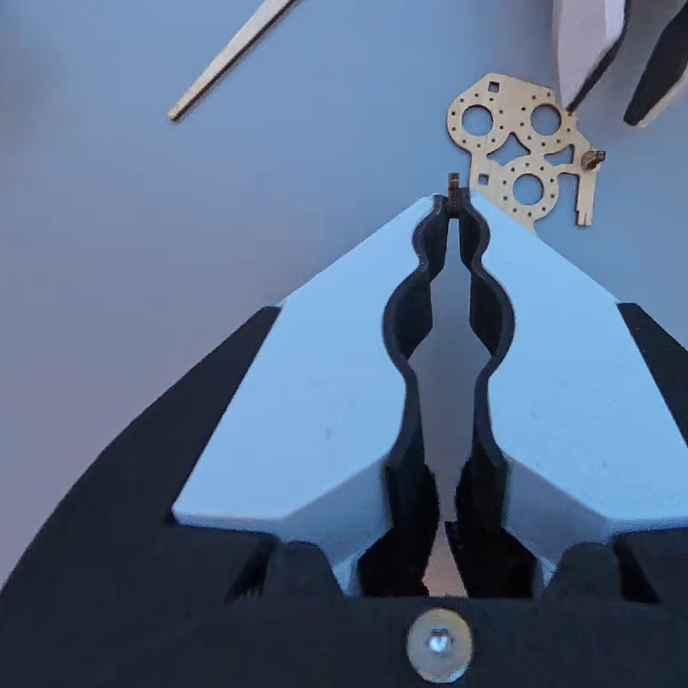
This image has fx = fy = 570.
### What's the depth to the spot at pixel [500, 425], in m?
0.075 m.

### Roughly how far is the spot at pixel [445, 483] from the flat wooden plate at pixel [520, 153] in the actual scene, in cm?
11.0 cm.

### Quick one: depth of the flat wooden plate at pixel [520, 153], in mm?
170 mm.

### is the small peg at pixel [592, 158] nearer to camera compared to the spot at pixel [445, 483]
Yes.

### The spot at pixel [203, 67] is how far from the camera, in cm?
17.9 cm.

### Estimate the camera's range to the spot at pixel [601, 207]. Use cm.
16.9 cm.

